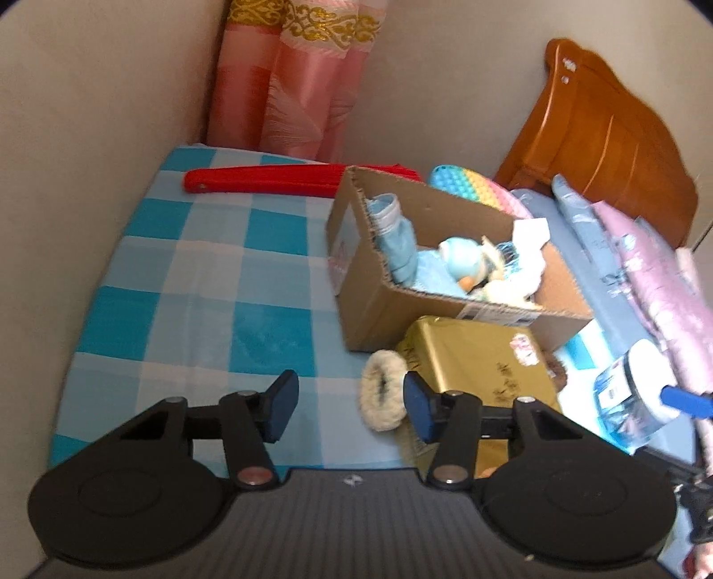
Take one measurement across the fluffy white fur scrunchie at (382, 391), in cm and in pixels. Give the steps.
Real size ~ 4.8 cm
Edge pixels: (381, 431), (384, 350)
Apparent size = sqrt((384 - 381)**2 + (431 - 350)**2) = 81 px
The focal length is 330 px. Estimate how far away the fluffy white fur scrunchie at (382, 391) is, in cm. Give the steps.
Distance = focal length * real size / apparent size = 330 * 4.8 / 81 = 19.6 cm
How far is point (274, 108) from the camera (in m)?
0.403
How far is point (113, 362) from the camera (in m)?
0.165
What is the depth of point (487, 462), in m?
0.133
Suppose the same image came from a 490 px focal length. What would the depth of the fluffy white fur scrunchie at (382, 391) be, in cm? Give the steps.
Distance = focal length * real size / apparent size = 490 * 4.8 / 81 = 29.0 cm
